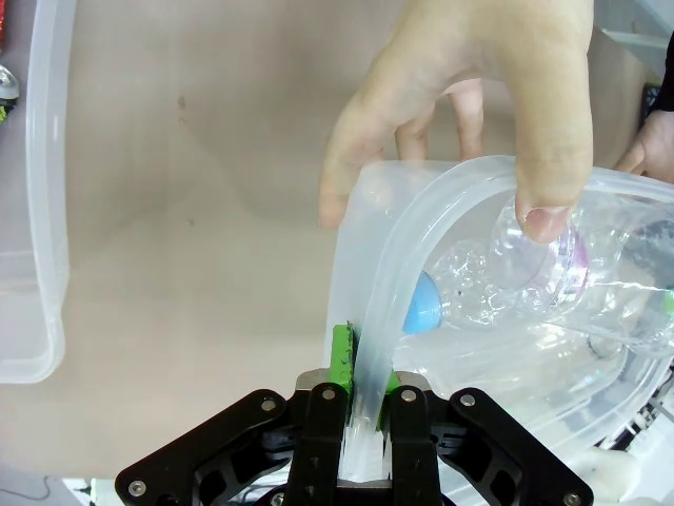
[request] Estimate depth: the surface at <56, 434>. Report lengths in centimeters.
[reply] 31.9 cm
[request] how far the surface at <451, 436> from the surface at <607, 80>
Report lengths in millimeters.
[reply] 480 mm
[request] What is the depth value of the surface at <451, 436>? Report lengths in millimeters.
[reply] 104 mm
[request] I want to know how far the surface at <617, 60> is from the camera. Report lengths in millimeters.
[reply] 347 mm
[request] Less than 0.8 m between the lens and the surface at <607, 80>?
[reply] yes
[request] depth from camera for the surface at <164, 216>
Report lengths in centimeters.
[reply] 27.3 cm
